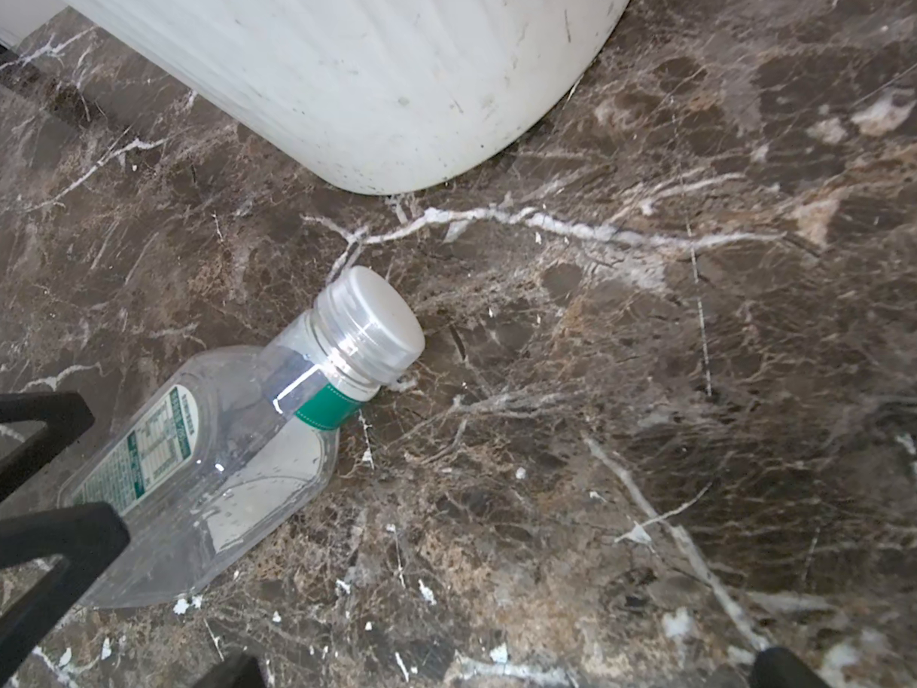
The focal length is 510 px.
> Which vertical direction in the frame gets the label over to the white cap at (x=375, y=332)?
up
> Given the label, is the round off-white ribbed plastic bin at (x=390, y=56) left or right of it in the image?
right
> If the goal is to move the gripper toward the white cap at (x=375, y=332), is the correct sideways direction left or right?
left
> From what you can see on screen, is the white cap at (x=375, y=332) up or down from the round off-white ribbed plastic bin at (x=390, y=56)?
down
